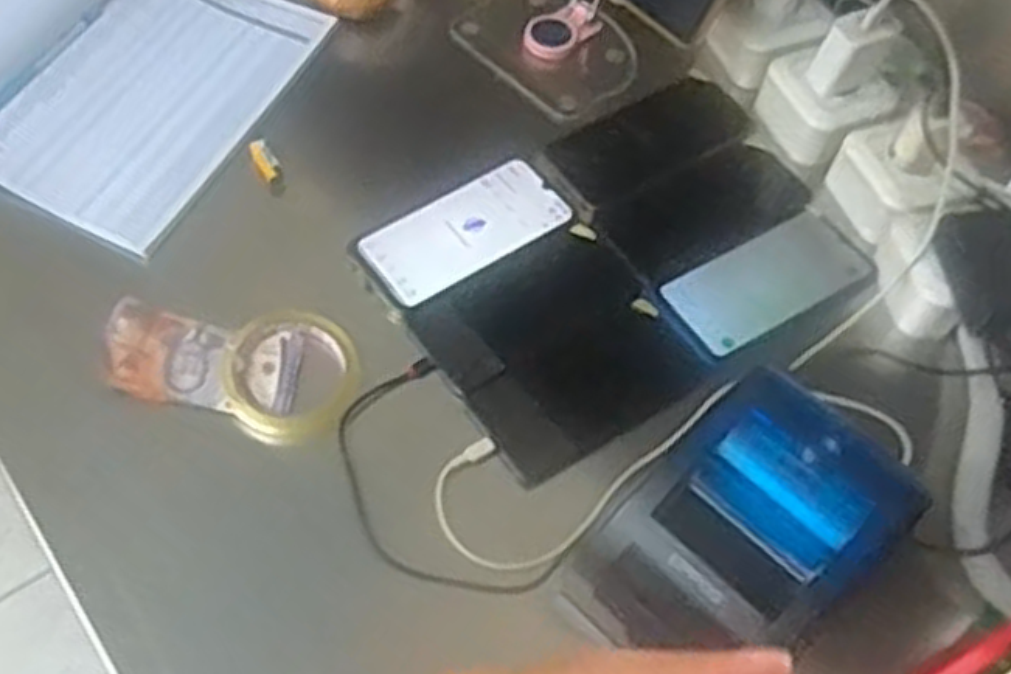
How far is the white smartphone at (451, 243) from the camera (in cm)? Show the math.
Edges: (377, 283), (552, 187)
Actual size across the line of sight ~ 15.4 cm
Apparent size = sqrt((552 - 377)**2 + (283 - 187)**2) = 200 px
Focal length ~ 1060 px
Distance from the camera = focal length * actual size / apparent size = 1060 * 15.4 / 200 = 81.6 cm
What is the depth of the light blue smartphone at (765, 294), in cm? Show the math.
Edges: (682, 329), (847, 239)
Actual size across the line of sight ~ 14.0 cm
Apparent size = sqrt((847 - 682)**2 + (329 - 239)**2) = 188 px
Distance from the camera = focal length * actual size / apparent size = 1060 * 14.0 / 188 = 78.9 cm
